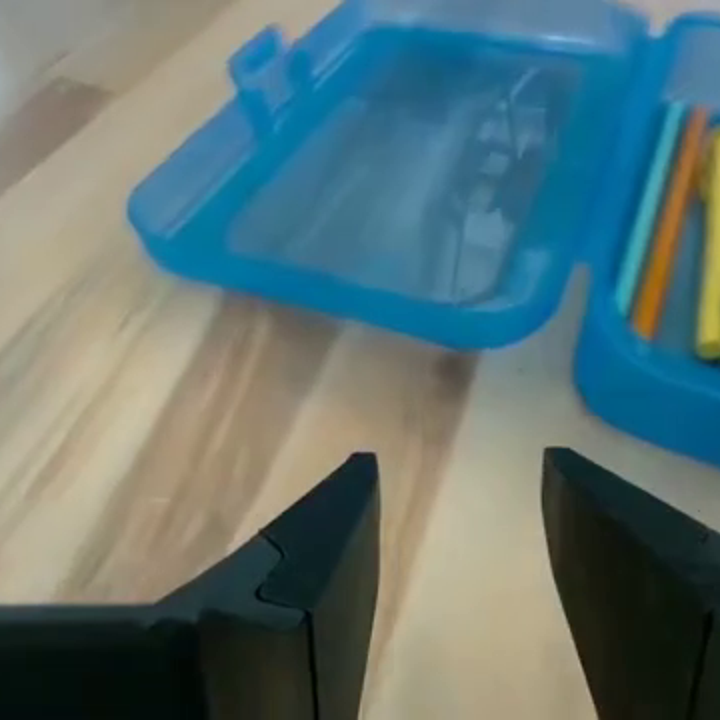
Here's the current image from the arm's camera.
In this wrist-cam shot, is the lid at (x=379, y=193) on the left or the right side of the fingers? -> left
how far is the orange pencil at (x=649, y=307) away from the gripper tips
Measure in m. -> ~0.135m
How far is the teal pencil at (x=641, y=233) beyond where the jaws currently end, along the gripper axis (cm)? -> ~14.2cm
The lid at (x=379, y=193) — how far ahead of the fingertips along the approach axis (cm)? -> ~16.5cm
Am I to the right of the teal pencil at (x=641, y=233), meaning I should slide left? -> nope
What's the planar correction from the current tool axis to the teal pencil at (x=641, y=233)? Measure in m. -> 0.077m to the right, 0.021m up
